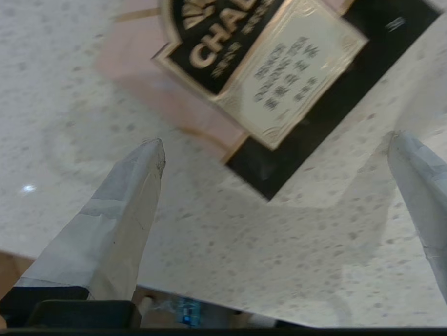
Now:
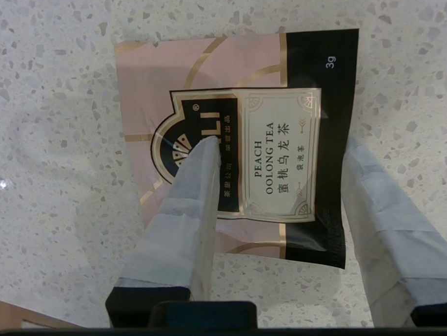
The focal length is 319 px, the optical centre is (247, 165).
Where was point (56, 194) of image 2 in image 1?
[24, 124]
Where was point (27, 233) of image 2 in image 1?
[3, 166]
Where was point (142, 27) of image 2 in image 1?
out of view
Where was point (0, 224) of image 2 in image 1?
out of view
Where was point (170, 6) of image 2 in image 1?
out of view
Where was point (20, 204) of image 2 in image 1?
out of view
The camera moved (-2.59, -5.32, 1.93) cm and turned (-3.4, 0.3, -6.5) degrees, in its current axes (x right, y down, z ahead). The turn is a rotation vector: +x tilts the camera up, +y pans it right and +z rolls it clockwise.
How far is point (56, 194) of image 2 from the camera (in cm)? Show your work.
Same point in image 1: (24, 124)
Lens distortion: small
Without the rotation = (24, 124) rotated by (3.4, -0.3, 6.5) degrees = (26, 79)
Shift in y = 79 - 194 = -115 px
Pixels from centre = 79 - 165 = -86 px
Depth = (focal length * move down - pixels from centre * move ahead) / shift = (319 * (-5.32) - (-86) * 1.93) / (-115) = (-1697.08 - (-165.98)) / (-115) = -1531.1 / (-115) = 13.3 cm
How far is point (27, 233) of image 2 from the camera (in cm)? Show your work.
Same point in image 1: (3, 166)
Lens distortion: small
Without the rotation = (3, 166) rotated by (3.4, -0.3, 6.5) degrees = (2, 119)
Shift in y = 119 - 233 = -114 px
Pixels from centre = 119 - 165 = -46 px
Depth = (focal length * move down - pixels from centre * move ahead) / shift = (319 * (-5.32) - (-46) * 1.93) / (-114) = (-1697.08 - (-88.78)) / (-114) = -1608.3 / (-114) = 14.1 cm
